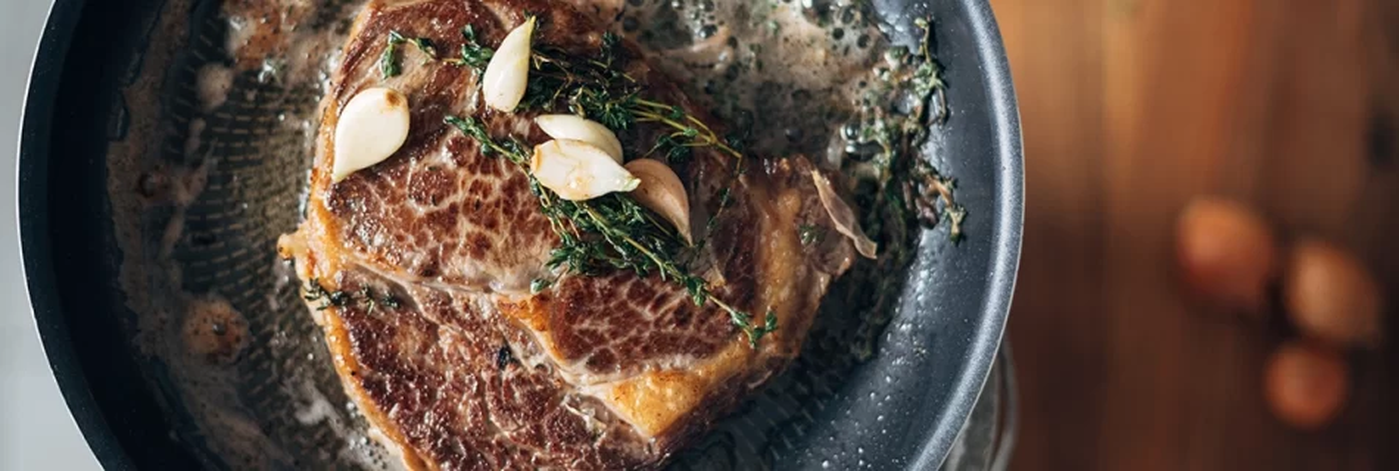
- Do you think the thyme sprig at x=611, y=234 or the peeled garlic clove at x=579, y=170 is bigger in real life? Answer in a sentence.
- Setting the thyme sprig at x=611, y=234 against the peeled garlic clove at x=579, y=170, the bigger one is the thyme sprig.
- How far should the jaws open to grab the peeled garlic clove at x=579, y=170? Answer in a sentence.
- A gripper closing on the peeled garlic clove at x=579, y=170 needs an opening of about 1.5cm.
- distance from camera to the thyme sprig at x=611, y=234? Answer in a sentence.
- The distance between the lens and the thyme sprig at x=611, y=234 is 41.0cm.
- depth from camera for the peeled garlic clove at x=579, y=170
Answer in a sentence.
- Seen from the camera, the peeled garlic clove at x=579, y=170 lies at a depth of 40.3cm.
